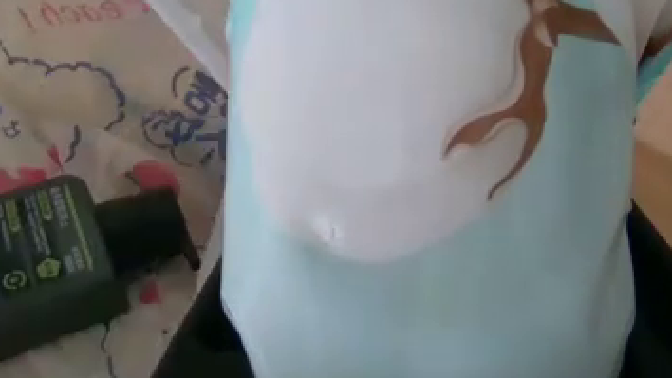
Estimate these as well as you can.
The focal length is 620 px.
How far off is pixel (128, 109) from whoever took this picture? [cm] 36
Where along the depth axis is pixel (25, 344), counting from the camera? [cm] 27
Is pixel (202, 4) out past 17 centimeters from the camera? Yep.
